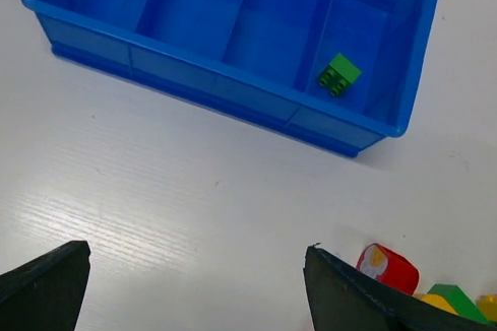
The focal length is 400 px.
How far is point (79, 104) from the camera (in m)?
0.40
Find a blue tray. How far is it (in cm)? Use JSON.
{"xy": [191, 69], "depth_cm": 34.8}
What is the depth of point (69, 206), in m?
0.38
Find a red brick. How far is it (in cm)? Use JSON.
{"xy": [383, 268], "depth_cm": 35.6}
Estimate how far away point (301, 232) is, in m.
0.41
